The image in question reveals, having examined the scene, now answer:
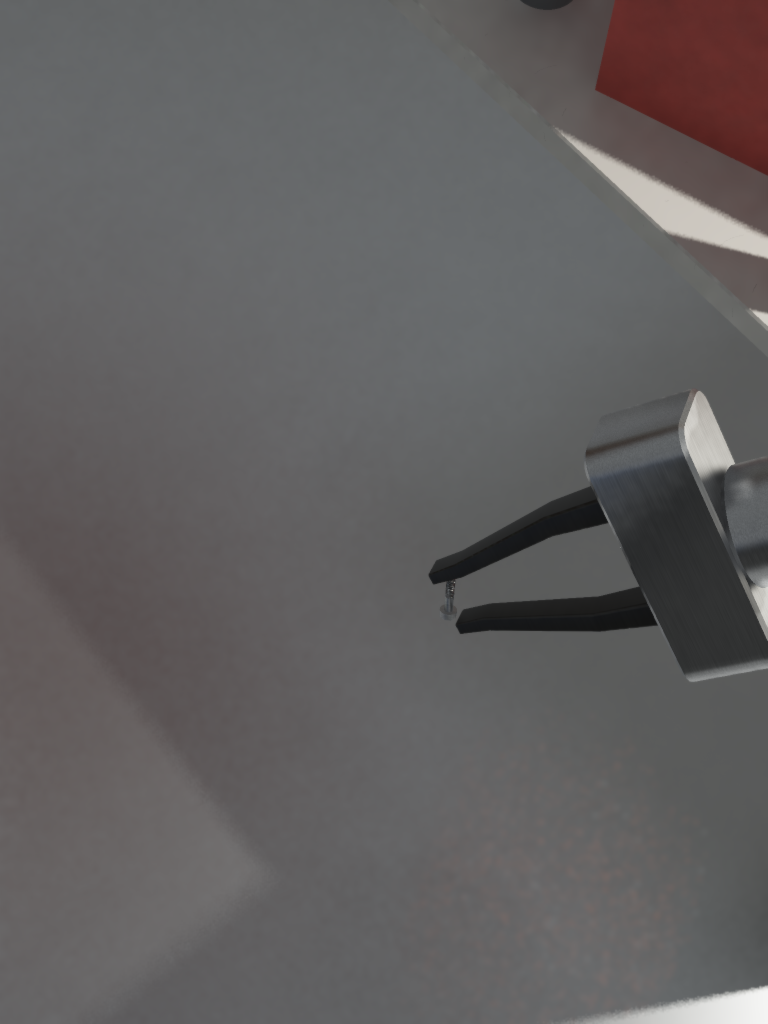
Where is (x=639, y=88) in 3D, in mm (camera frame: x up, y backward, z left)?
(337, -1152, -203)

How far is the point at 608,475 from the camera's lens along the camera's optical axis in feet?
2.229

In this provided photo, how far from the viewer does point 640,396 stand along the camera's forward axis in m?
1.818

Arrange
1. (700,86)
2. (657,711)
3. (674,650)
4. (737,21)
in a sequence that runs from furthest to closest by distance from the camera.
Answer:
1. (657,711)
2. (700,86)
3. (737,21)
4. (674,650)

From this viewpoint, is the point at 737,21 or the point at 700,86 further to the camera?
the point at 700,86

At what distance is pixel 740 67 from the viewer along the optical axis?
3.527 feet

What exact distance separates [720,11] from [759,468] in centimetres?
50.4

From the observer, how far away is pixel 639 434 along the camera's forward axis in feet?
2.213

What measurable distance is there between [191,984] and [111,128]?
113.1 cm

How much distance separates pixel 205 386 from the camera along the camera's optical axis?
71.35 inches

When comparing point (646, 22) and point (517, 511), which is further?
point (517, 511)

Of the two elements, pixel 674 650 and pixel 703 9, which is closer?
pixel 674 650

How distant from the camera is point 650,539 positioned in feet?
2.264

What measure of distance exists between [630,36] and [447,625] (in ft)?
2.522

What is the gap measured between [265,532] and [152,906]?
0.450 metres

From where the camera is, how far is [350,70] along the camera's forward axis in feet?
6.647

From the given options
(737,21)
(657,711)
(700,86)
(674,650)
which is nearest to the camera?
(674,650)

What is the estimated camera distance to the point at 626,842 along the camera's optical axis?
5.204 feet

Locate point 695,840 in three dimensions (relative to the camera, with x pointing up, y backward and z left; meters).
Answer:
(-0.361, -1.588, -0.342)

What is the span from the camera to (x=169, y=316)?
185.4cm

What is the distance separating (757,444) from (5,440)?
92.7 centimetres

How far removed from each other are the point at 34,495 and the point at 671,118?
0.925 m

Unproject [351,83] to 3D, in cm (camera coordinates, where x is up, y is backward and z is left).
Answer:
(59.7, -201.6, 4.5)
